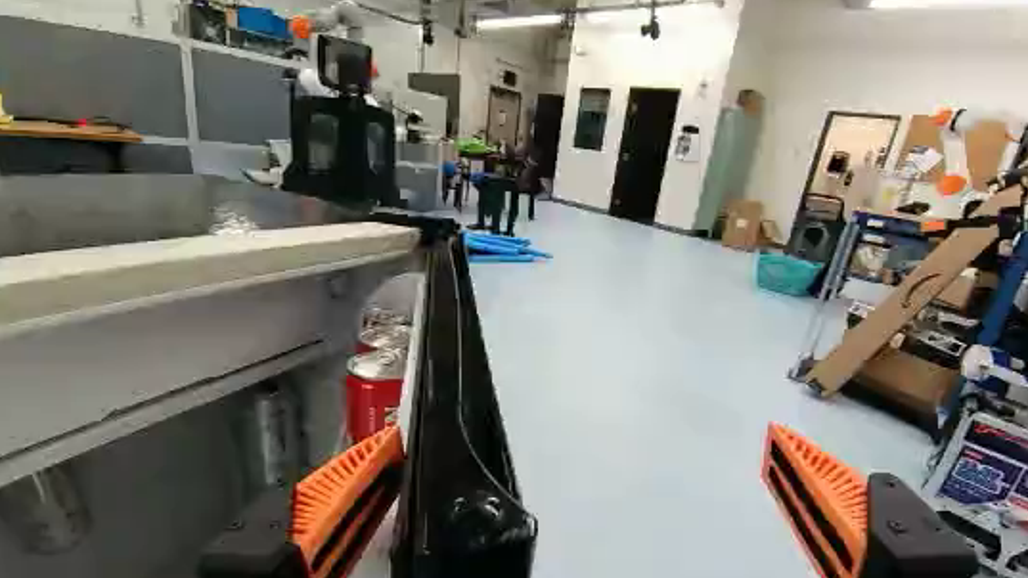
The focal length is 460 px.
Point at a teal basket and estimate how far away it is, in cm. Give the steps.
Location: (783, 274)
Endpoints: (757, 267), (812, 281)
Span in pixels = sqrt((812 - 757)^2 + (281 - 267)^2) = 57 px
Real span: about 48.6 cm
Distance = focal length * real span / span in pixels = 460 * 48.6 / 57 = 392.2 cm
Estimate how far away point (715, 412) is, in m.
1.95
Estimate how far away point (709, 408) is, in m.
1.97
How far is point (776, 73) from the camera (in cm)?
603.5
